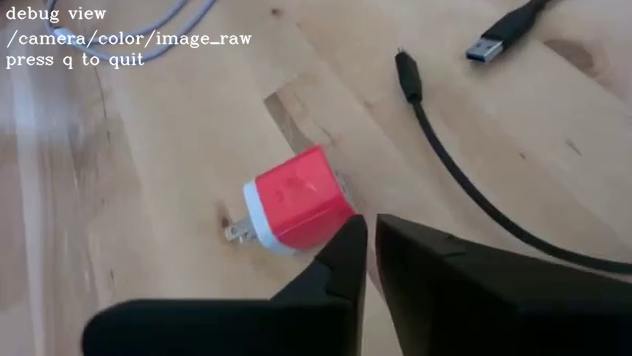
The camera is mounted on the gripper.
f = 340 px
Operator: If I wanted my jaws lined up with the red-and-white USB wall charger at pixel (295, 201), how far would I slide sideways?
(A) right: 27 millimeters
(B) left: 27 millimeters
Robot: (B) left: 27 millimeters
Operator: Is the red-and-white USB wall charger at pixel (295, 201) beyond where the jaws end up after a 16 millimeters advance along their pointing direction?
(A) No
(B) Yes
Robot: (B) Yes
